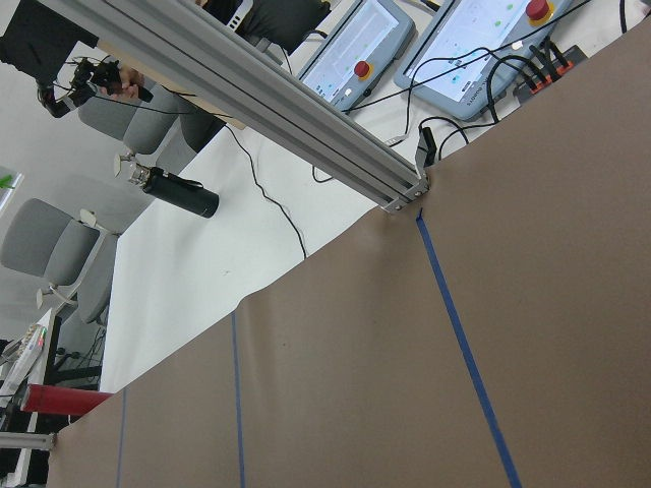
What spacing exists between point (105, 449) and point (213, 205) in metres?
0.613

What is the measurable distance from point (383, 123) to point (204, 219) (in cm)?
60.9

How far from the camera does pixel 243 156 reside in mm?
1231

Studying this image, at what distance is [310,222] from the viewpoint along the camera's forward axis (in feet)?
3.068

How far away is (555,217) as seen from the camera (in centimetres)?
48.0

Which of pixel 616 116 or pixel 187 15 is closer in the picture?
pixel 187 15

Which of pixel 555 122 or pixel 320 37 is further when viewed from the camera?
pixel 320 37

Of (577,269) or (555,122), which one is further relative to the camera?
(555,122)

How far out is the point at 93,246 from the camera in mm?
2873

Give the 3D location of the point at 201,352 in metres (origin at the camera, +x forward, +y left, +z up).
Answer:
(0.870, 0.231, -0.203)

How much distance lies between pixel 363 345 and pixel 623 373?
29.2cm

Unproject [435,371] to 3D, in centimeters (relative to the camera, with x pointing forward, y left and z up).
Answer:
(52.0, -12.1, -14.3)

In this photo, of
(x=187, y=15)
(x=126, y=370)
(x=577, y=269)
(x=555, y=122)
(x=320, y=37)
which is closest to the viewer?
(x=187, y=15)

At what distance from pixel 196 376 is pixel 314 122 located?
22.47 inches

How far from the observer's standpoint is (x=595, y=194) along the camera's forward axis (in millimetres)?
459

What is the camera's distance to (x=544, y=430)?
425mm

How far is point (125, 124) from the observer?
250.0 centimetres

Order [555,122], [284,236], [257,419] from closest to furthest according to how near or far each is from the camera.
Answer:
[555,122], [257,419], [284,236]

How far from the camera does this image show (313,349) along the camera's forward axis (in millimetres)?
666

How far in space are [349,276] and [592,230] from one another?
31.2cm

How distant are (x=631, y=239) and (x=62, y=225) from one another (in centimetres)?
294.4

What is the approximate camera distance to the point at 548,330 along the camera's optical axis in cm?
45.0

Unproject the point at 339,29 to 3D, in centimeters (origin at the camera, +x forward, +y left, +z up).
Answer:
(102.9, -2.7, 46.6)
